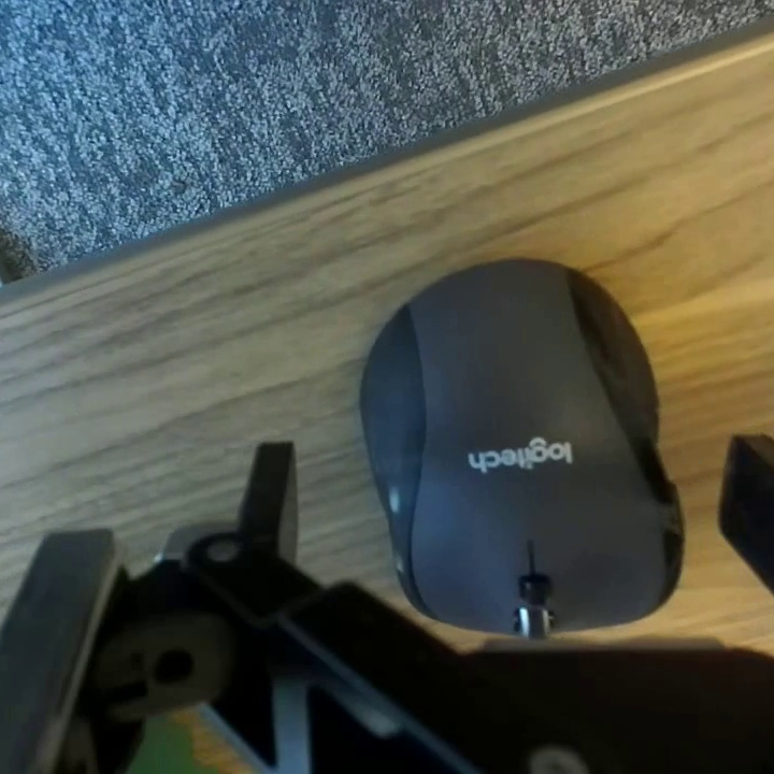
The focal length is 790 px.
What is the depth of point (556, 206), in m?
0.175
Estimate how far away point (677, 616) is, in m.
0.222
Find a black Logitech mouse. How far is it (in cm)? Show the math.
Pixel: (527, 492)
Edges: (374, 478), (658, 423)
Span in pixels = sqrt((658 - 374)**2 + (478 - 423)**2) = 289 px
Real span ~ 6.2 cm
Distance = focal length * real span / span in pixels = 790 * 6.2 / 289 = 16.9 cm
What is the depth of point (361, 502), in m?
0.210
